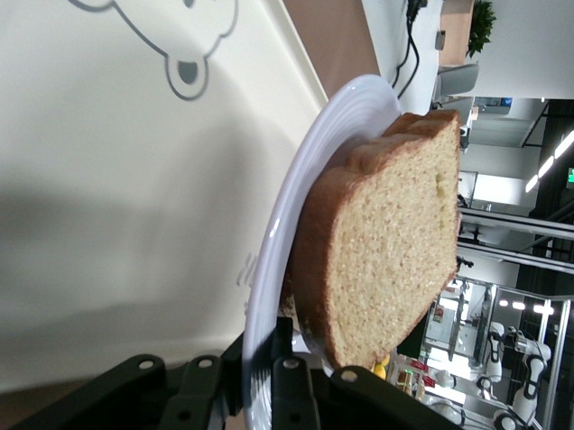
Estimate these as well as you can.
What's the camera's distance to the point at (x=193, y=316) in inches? The point at (x=193, y=316) lies at roughly 9.9 inches from the camera.
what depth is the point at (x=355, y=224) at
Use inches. From the viewpoint of this photo, the point at (x=355, y=224) is 5.5 inches away.
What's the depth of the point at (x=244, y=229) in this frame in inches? Along the camera's viewing axis, the point at (x=244, y=229) is 11.5 inches out.
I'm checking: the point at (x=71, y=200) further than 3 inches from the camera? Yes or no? yes
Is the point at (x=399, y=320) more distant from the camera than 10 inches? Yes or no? no
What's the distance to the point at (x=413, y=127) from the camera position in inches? From where the picture was taken, the point at (x=413, y=127) is about 7.4 inches away.
